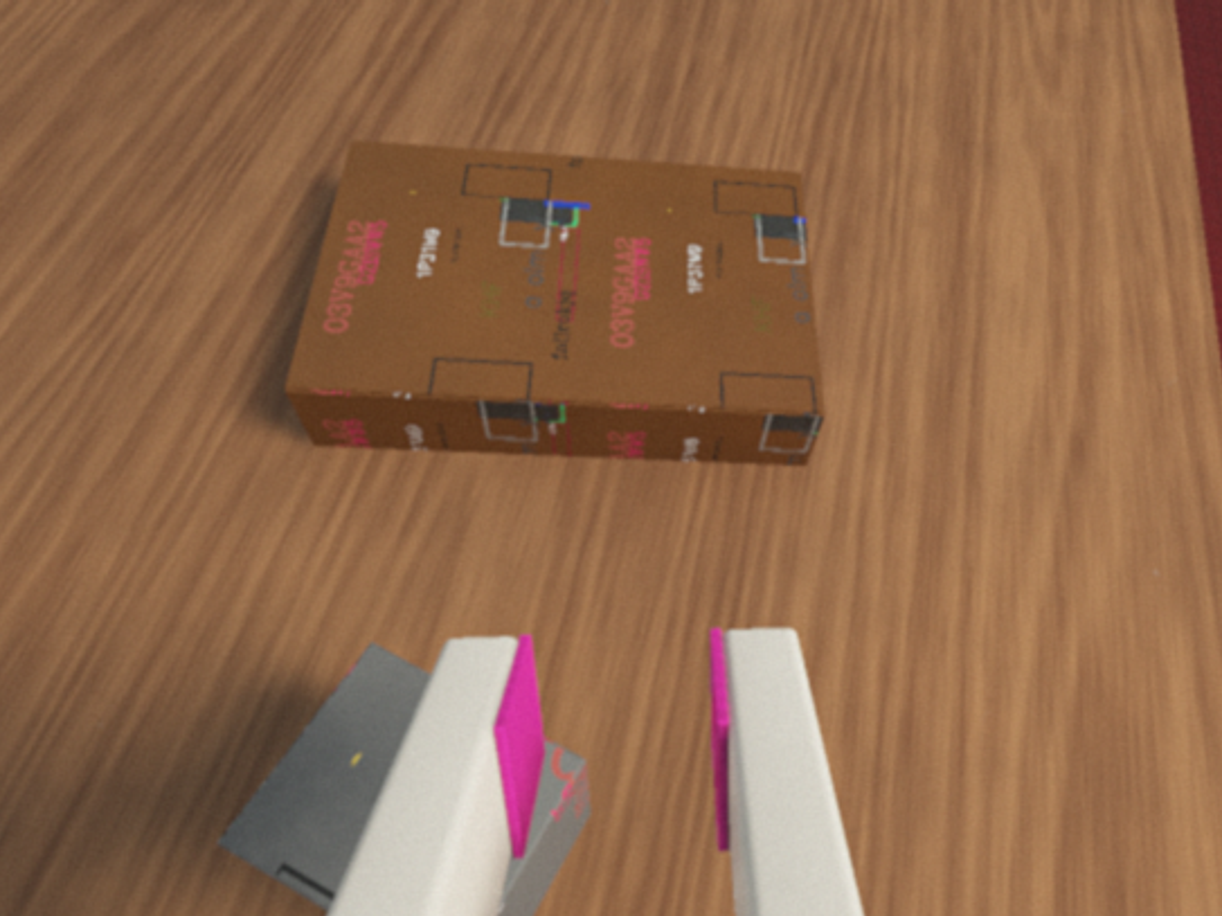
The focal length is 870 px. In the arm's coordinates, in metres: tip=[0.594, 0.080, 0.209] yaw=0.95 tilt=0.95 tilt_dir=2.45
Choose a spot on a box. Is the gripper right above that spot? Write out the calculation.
Box: at (347, 779)
Going straight down, the gripper lands at: (615, 855)
Error right in the image ≈ -0.066 m
Error up in the image ≈ 0.008 m
Image right, in the arm's axes = (cos(yaw), sin(yaw)) = (cos(0.95), sin(0.95)) = (0.582, 0.813)
Image up, in the arm's axes = (-sin(yaw), cos(yaw)) = (-0.813, 0.582)
Move = error right × image right + error up × image up = -0.066 × (0.582, 0.813) + 0.008 × (-0.813, 0.582) = (-0.045, -0.049) m
Goal = tip + move = (0.594, 0.080) + (-0.045, -0.049) = (0.549, 0.031) m
Distance to move = √((-0.045)² + (-0.049)²) = 0.067 m
Lined up (within 0.02 m)? 0.067 ≥ 0.02, so no
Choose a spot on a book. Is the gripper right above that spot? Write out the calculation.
Book: at (561, 309)
Going straight down, the gripper lands at: (615, 855)
Error right in the image ≈ -0.024 m
Error up in the image ≈ 0.195 m
Image right, in the arm's axes = (cos(yaw), sin(yaw)) = (cos(0.95), sin(0.95)) = (0.582, 0.813)
Image up, in the arm's axes = (-sin(yaw), cos(yaw)) = (-0.813, 0.582)
Move = error right × image right + error up × image up = -0.024 × (0.582, 0.813) + 0.195 × (-0.813, 0.582) = (-0.173, 0.094) m
Goal = tip + move = (0.594, 0.080) + (-0.173, 0.094) = (0.421, 0.174) m
Distance to move = √((-0.173)² + 0.094²) = 0.197 m
Lined up (within 0.02 m)? 0.197 ≥ 0.02, so no
